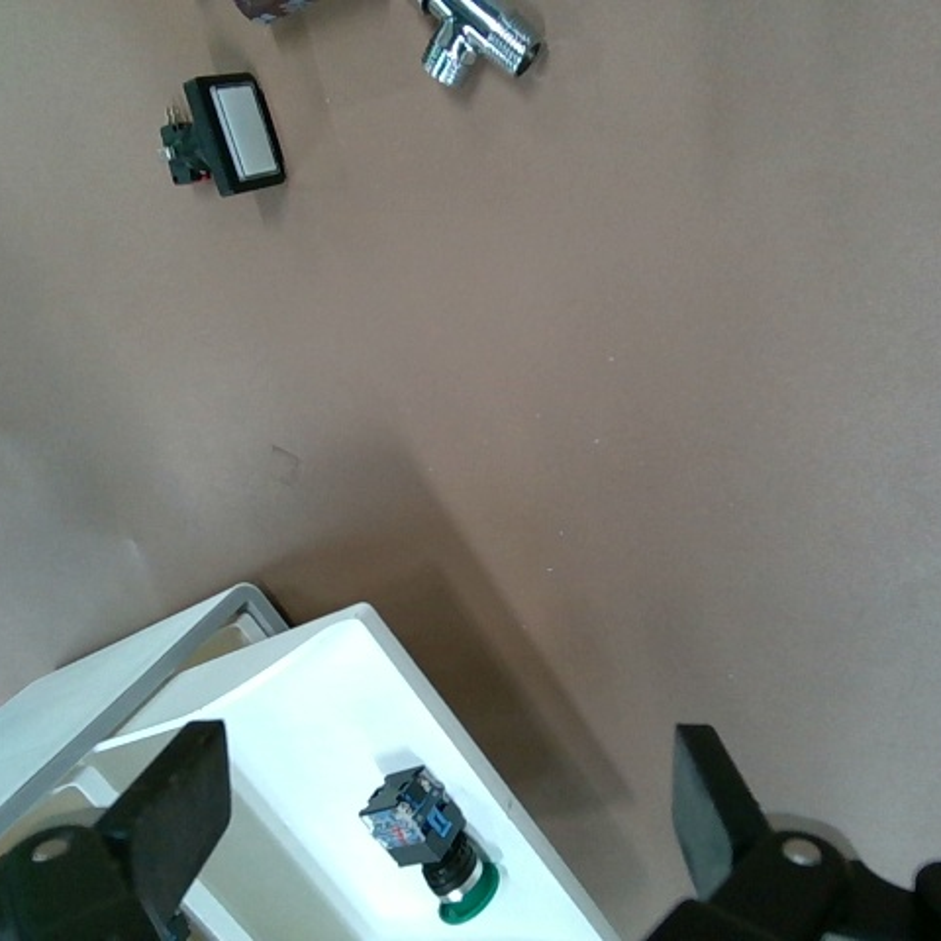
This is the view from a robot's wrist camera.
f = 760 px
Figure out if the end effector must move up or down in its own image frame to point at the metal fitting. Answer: Up.
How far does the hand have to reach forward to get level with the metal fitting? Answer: Approximately 14.8 centimetres.
